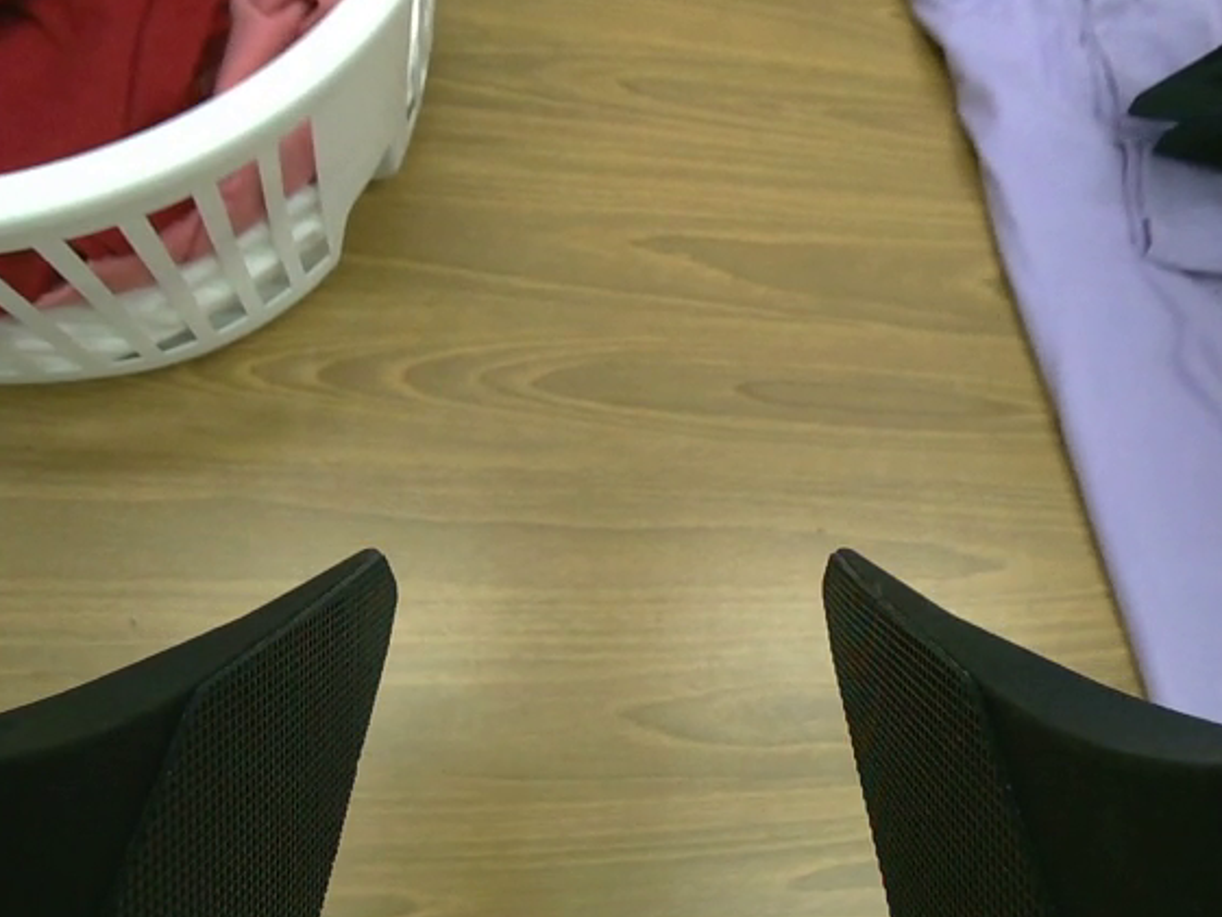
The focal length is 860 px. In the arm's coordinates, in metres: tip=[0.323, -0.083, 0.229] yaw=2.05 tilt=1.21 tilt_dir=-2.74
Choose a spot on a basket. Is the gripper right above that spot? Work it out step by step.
Basket: at (364, 38)
Going straight down, the gripper lands at: (516, 674)
Gap right in the picture: about -0.060 m
Gap up in the picture: about 0.157 m
Picture right, in the arm's axes = (cos(yaw), sin(yaw)) = (cos(2.05), sin(2.05)) = (-0.461, 0.887)
Picture up, in the arm's axes = (-sin(yaw), cos(yaw)) = (-0.887, -0.461)
Move = gap right * picture right + gap up * picture up = -0.060 * (-0.461, 0.887) + 0.157 * (-0.887, -0.461) = (-0.112, -0.126) m
New position = tip + move = (0.323, -0.083) + (-0.112, -0.126) = (0.211, -0.209) m
Length of the move = sqrt((-0.112)^2 + (-0.126)^2) = 0.169 m
Lined up (within 0.02 m)? 0.169 >= 0.02, so no
